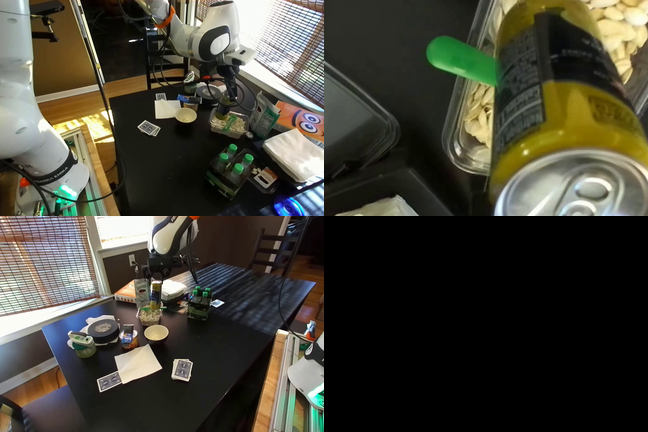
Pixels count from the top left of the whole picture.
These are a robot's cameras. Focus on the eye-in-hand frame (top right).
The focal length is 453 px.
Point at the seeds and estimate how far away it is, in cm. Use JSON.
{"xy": [627, 12], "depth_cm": 31.3}
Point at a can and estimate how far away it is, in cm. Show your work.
Pixel: (577, 106)
Edges: (490, 167), (630, 104)
Span in the image = sqrt((630 - 490)^2 + (167 - 104)^2) = 154 px
True span ≈ 5.1 cm
Depth = focal length * true span / span in the image = 453 * 5.1 / 154 = 15.0 cm
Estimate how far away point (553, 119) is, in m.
0.137
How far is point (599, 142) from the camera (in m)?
0.129
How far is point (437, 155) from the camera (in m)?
0.440
